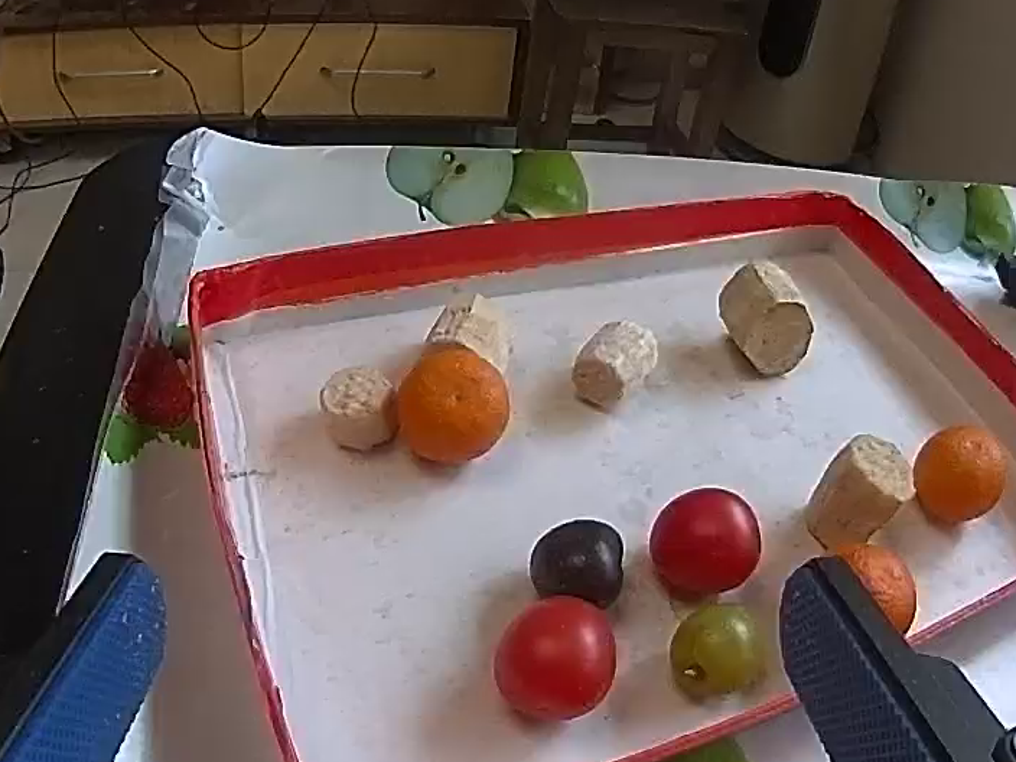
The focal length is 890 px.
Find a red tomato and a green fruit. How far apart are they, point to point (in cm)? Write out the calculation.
Red tomato: pixel (553, 667), depth ≈ 20.7 cm
Green fruit: pixel (720, 641), depth ≈ 22.1 cm
Difference across the image ≈ 4.7 cm
Depth difference = 22.1 - 20.7 = 1.4 cm
Straight-line distance = √(difference across the image² + depth difference²) = √(4.7² + 1.4²) = 4.9 cm
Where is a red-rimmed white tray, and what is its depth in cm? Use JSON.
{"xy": [375, 569], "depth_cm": 25.3}
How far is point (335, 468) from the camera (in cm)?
28.1
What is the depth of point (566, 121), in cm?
164.5
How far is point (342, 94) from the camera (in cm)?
181.0
